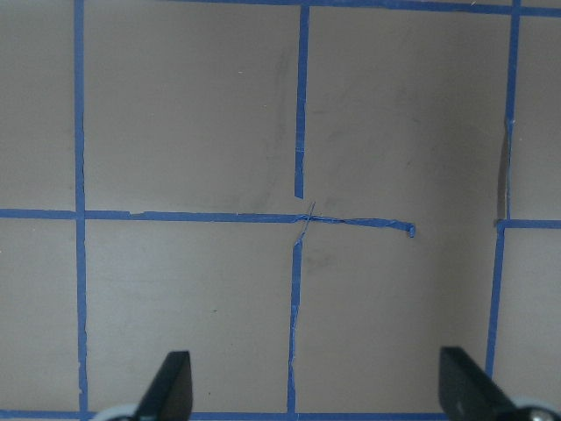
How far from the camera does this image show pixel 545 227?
47.1 cm

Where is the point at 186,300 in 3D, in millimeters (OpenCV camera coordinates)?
(-109, 101, 466)

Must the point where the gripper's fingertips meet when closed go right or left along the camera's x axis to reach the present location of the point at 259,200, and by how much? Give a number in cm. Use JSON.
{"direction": "left", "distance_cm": 3.7}

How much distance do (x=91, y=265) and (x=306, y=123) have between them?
0.947ft

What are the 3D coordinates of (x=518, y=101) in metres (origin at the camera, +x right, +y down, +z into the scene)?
(0.265, -0.124, 0.454)

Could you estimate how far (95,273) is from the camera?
459mm

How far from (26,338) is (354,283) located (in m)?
0.38

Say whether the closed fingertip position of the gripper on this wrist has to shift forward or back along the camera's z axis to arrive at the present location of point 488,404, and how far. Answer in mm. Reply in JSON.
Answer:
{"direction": "back", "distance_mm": 51}

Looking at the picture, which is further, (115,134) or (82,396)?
(82,396)

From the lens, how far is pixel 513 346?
486mm

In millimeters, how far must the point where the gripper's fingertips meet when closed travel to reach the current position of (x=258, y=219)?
305

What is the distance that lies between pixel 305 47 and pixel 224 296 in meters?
0.29

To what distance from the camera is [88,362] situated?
0.47 m

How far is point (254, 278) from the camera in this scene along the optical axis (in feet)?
1.53

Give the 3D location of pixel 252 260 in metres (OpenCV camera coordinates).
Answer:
(-0.033, 0.055, 0.464)

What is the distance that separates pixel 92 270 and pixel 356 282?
0.986 ft

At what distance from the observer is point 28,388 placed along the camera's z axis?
18.52 inches

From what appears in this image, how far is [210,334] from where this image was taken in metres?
0.47

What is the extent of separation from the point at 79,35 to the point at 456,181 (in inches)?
17.42

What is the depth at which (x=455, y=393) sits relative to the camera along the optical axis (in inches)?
5.19

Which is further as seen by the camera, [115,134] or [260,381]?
[260,381]

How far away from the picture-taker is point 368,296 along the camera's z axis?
18.62 inches

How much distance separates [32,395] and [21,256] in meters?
0.17

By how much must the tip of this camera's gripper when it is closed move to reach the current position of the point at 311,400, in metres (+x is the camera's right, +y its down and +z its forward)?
(0.024, 0.167, 0.324)
